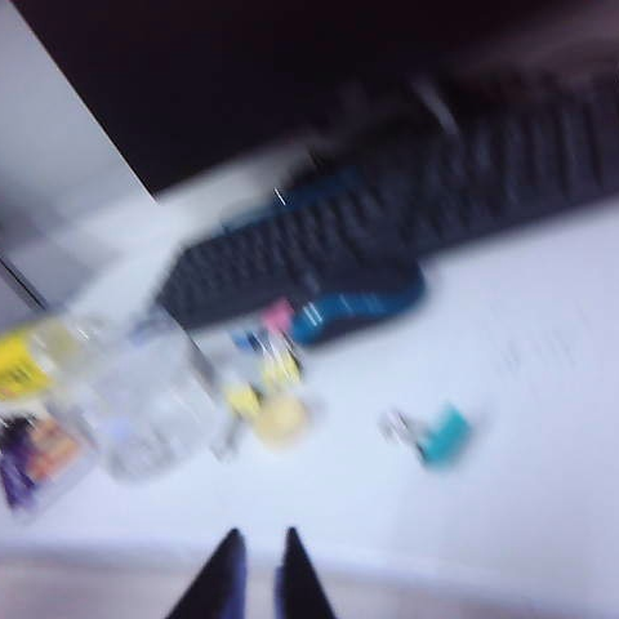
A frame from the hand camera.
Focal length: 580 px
remaining TCP advance to the keyboard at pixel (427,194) ... 0.36m
sideways alignment to the keyboard ... right by 0.08m
